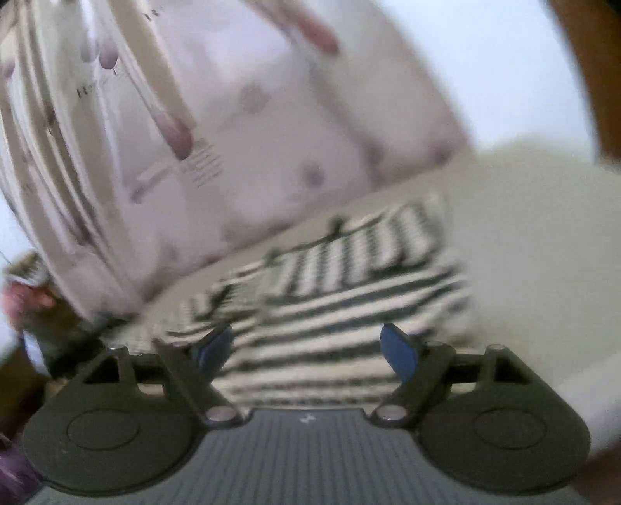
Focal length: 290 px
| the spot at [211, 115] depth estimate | 0.60 meters. |
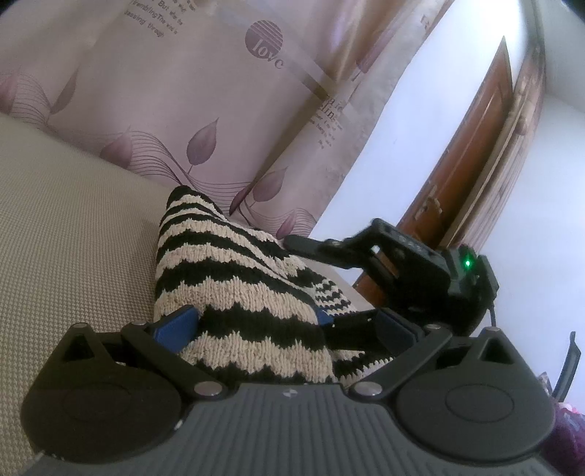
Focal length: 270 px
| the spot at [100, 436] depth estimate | 0.04 meters. |
